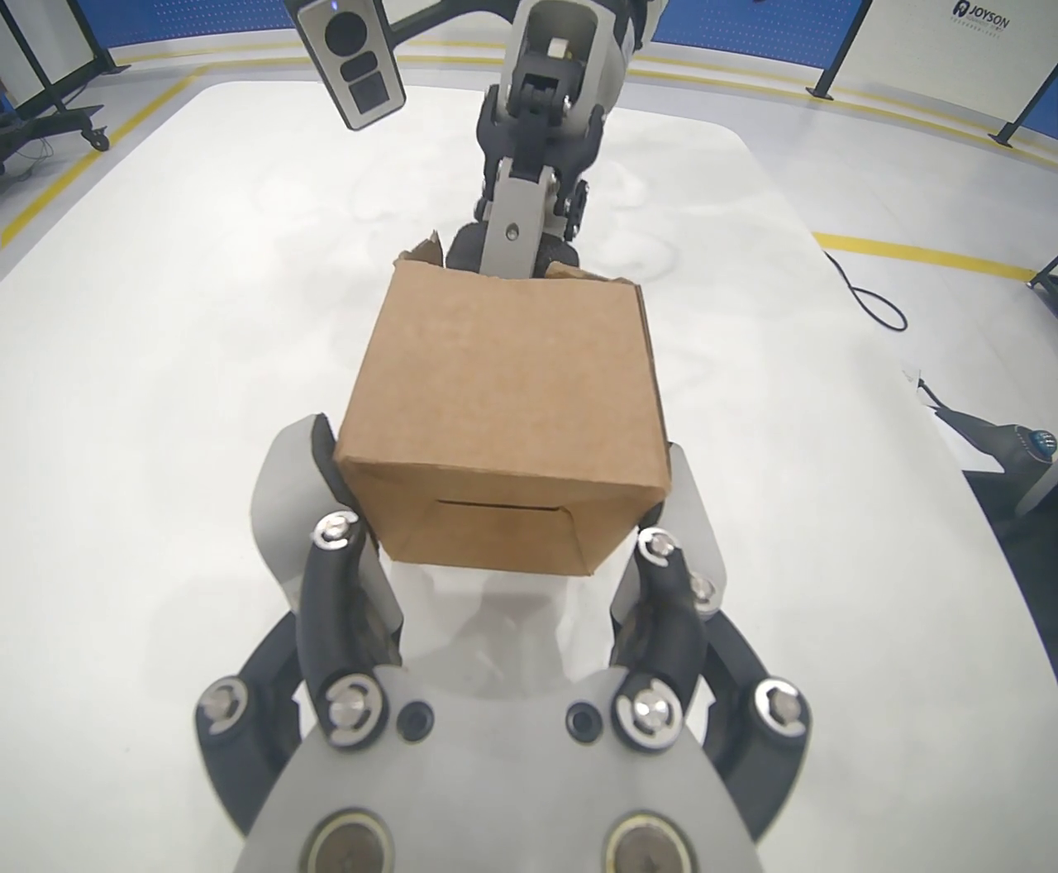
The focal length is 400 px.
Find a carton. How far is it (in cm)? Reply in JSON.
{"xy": [504, 399], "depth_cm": 9.9}
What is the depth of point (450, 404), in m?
0.098
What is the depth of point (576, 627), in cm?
15.1
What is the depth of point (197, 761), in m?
0.119
